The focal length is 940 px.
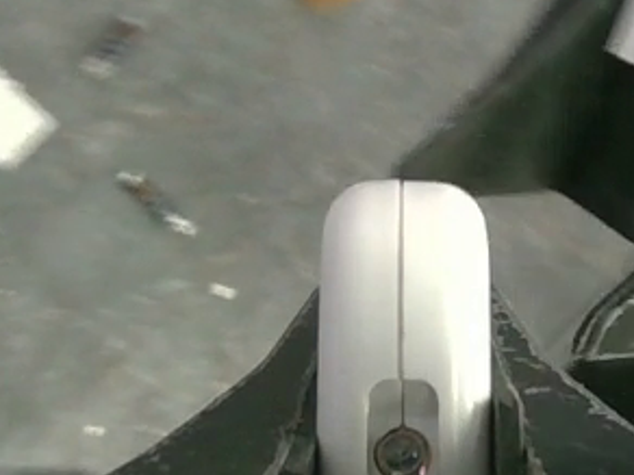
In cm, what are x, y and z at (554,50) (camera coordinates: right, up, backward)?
(7.0, 5.5, -26.6)

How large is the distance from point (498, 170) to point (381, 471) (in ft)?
0.65

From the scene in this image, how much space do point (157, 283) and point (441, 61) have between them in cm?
28.4

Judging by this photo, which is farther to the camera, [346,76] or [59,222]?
[346,76]

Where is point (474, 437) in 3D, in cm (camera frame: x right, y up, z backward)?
(1.5, -1.9, -9.0)

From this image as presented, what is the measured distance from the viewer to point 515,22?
28.51 inches

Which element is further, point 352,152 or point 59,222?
point 352,152

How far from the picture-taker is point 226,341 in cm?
49.3

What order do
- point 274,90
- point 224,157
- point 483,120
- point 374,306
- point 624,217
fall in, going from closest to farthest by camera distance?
1. point 374,306
2. point 483,120
3. point 624,217
4. point 224,157
5. point 274,90

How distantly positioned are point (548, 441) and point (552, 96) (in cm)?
20.0

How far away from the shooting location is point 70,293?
1.471ft

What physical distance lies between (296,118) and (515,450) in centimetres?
47.5

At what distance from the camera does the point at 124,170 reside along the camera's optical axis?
48.0 centimetres

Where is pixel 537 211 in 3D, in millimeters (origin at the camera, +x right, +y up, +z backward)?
(165, 20, -683)

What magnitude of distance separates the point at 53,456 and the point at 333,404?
0.36 meters

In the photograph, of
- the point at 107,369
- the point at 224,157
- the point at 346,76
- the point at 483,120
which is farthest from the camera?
the point at 346,76

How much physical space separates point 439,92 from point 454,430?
1.878 ft

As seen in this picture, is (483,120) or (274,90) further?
(274,90)

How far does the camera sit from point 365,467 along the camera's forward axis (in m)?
0.09

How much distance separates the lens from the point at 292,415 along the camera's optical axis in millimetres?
101

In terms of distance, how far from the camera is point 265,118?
1.782ft

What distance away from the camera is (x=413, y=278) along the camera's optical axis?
0.305 ft

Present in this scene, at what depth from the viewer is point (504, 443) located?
9.5cm
